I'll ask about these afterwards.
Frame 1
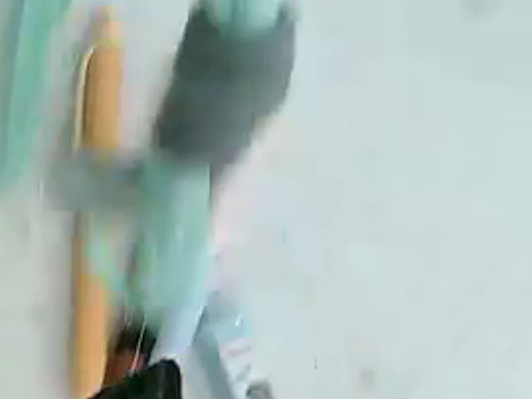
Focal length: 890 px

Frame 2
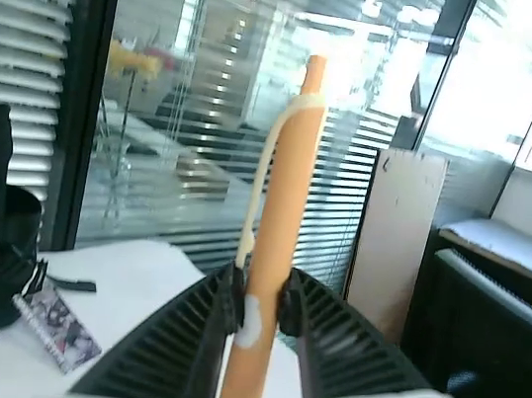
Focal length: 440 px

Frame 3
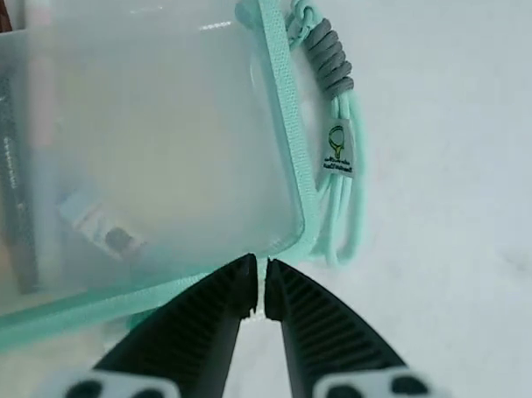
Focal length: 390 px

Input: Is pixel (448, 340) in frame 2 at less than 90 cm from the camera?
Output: yes
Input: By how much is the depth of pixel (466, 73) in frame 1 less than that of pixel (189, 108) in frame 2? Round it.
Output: 37 cm
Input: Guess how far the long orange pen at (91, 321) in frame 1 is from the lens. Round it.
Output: 28 cm
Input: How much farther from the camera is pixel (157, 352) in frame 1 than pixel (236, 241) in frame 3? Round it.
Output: 8 cm
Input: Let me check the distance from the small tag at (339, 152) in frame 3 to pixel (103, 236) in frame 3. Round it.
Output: 13 cm
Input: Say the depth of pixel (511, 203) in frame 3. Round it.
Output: 23 cm
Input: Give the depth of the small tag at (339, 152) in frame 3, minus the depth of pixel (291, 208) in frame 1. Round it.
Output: -11 cm
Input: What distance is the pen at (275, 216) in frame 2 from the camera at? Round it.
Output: 12 cm
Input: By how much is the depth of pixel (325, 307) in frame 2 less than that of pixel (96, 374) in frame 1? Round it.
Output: 16 cm
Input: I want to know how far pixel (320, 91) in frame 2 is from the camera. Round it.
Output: 12 cm
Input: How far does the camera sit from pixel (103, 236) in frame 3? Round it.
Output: 20 cm
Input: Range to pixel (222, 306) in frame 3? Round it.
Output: 11 cm
